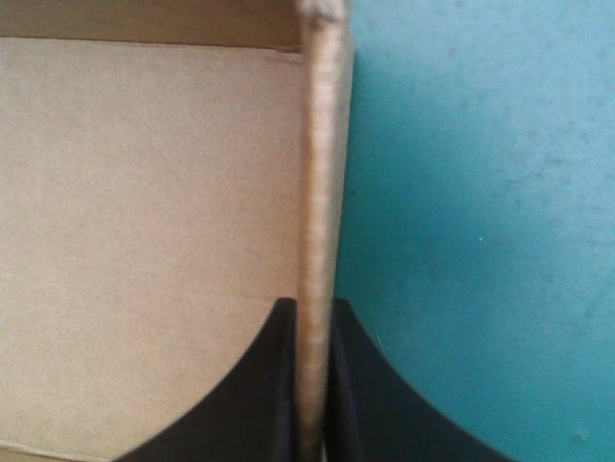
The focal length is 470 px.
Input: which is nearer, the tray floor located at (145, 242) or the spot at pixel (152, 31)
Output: The spot at pixel (152, 31)
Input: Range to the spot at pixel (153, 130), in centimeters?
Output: 17cm
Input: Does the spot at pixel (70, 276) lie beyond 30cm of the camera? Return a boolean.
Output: False
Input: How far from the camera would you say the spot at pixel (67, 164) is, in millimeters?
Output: 181mm
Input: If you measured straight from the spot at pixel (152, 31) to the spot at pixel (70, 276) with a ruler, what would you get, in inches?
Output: 4in
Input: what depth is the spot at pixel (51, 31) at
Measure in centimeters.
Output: 16cm
